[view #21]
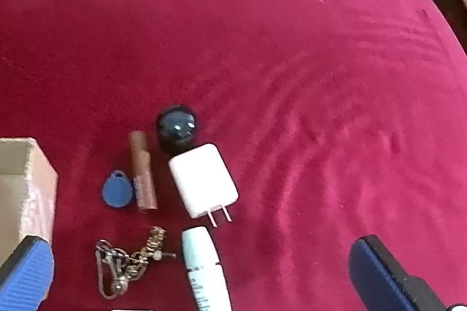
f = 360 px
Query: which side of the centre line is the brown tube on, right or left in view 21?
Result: left
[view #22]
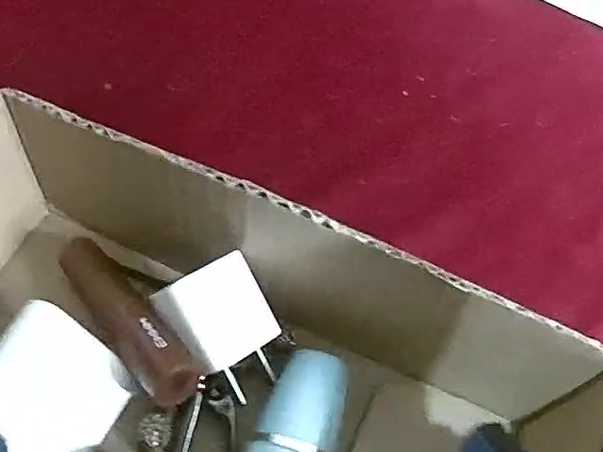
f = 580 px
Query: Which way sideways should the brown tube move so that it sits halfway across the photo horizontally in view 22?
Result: right
